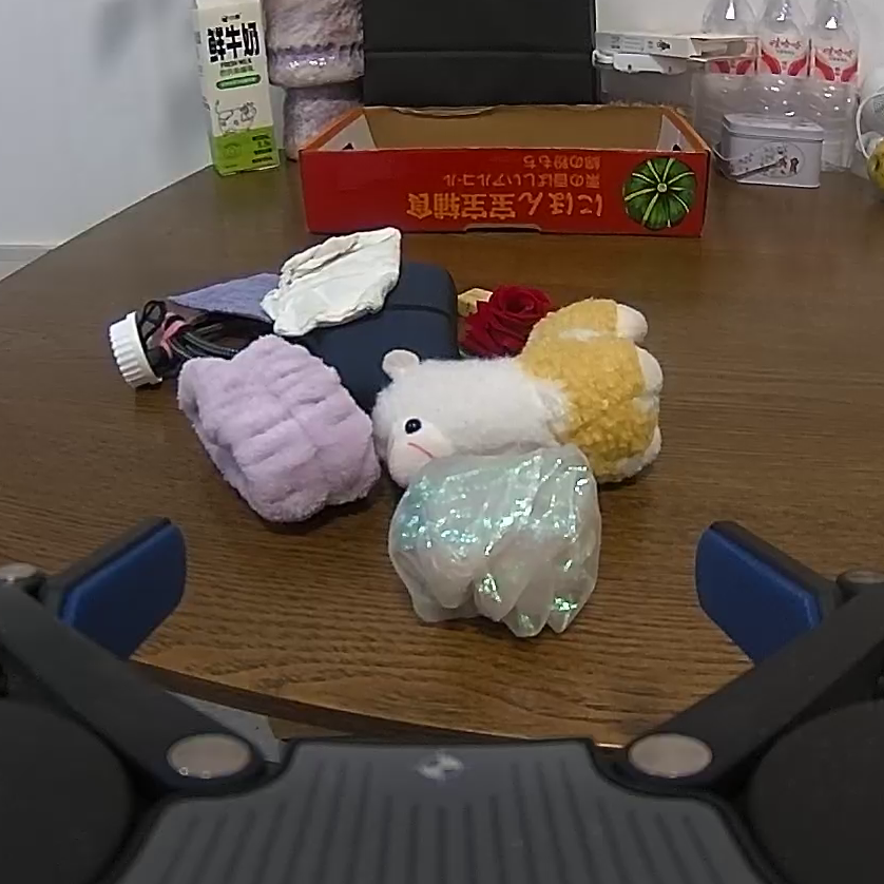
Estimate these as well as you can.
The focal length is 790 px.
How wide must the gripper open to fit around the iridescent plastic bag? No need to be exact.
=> The width of the iridescent plastic bag is 6 cm.
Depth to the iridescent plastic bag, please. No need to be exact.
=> Seen from the camera, the iridescent plastic bag lies at a depth of 22 cm.
